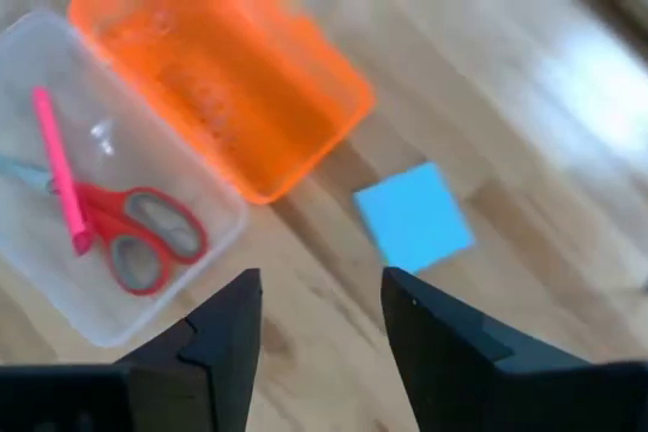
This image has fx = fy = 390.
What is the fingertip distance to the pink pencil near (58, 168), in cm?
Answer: 24.6 cm.
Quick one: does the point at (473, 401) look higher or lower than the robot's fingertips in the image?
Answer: Lower.
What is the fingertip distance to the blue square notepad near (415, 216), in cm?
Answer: 22.9 cm.
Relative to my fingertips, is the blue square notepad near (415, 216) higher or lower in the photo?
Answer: Higher.
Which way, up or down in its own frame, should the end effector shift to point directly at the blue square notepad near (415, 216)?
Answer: Down.
